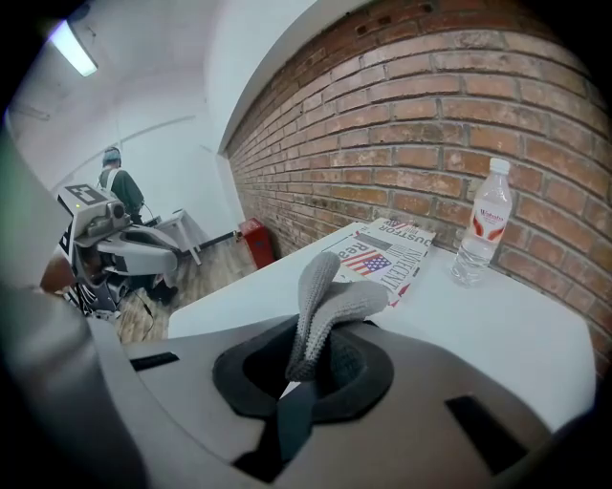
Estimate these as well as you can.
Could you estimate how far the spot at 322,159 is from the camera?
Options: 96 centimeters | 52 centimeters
52 centimeters
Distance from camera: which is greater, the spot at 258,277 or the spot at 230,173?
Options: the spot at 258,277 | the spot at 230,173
the spot at 230,173
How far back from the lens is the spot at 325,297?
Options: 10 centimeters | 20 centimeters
10 centimeters
